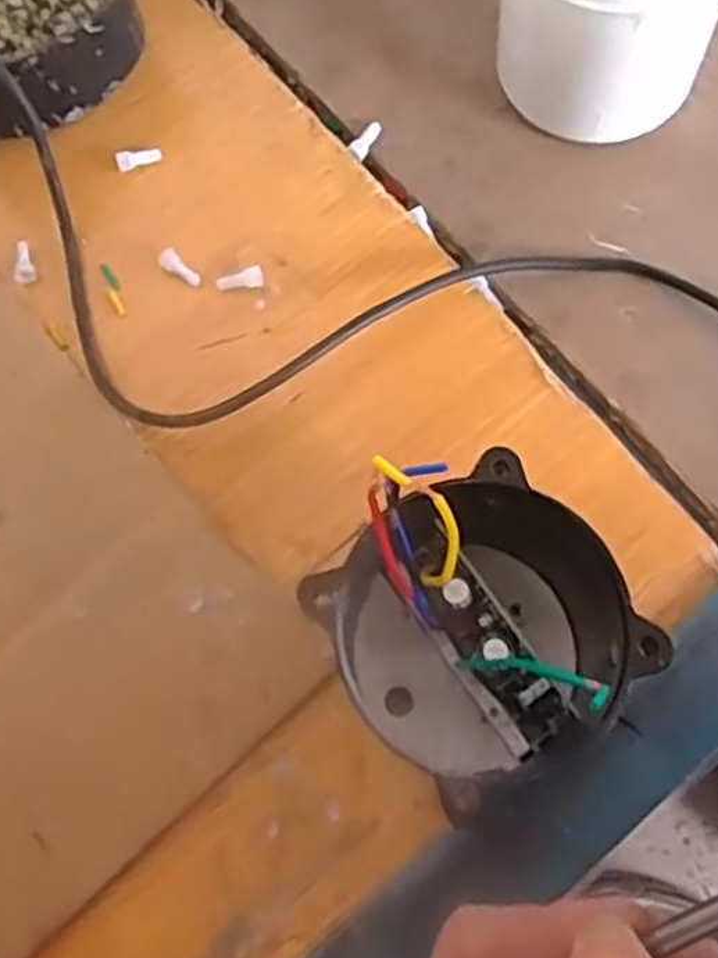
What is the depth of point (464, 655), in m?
0.294
